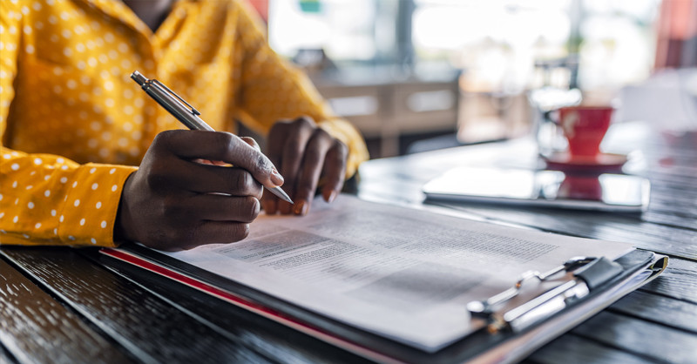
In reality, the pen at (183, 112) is 1.2 centimetres wide.
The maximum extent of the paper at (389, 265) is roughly 27.6 centimetres.
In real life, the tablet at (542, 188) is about 20.7 centimetres long.
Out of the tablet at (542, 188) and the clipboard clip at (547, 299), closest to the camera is the clipboard clip.
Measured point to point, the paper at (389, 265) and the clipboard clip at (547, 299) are 10.2 centimetres apart.
